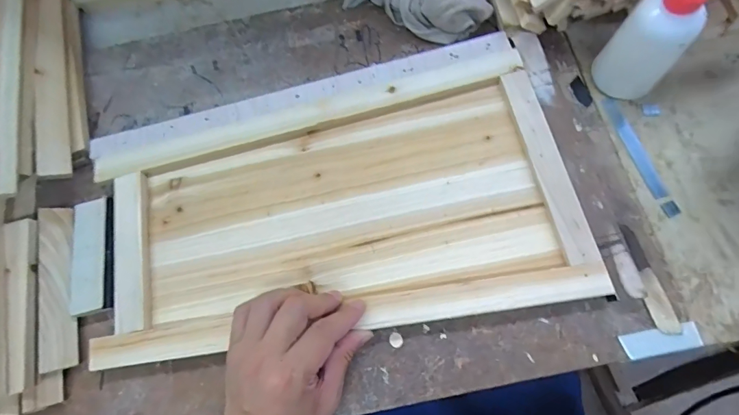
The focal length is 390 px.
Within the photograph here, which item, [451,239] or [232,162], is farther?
[232,162]

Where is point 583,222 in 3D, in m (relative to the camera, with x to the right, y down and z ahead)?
(0.191, 0.013, 0.350)

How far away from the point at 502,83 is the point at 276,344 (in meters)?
0.33

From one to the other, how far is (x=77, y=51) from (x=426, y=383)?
0.54m

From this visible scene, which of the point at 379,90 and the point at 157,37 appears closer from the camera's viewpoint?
the point at 379,90

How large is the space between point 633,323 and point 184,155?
450mm

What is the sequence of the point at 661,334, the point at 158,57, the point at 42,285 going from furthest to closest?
1. the point at 158,57
2. the point at 42,285
3. the point at 661,334

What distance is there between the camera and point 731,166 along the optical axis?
381 millimetres

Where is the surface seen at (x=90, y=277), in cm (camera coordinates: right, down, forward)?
(-26.2, 6.5, 36.9)

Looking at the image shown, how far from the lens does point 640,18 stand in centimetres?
34.7

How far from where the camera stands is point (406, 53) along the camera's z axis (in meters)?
0.44

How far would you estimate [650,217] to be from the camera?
1.214ft

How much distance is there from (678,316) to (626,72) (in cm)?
23.0

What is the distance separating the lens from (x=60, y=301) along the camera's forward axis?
0.36 meters

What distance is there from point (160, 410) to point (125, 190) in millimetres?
212

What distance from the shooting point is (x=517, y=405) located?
0.41 meters

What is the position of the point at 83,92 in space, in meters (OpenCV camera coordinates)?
(-0.329, -0.133, 0.453)

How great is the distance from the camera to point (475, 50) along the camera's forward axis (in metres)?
0.42

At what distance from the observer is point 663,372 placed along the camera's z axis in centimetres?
86.5

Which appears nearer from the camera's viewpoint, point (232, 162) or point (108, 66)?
point (232, 162)

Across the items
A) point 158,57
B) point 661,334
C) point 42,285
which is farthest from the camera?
point 158,57

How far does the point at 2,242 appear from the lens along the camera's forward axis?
36.8 centimetres

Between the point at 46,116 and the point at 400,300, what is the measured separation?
0.41 metres
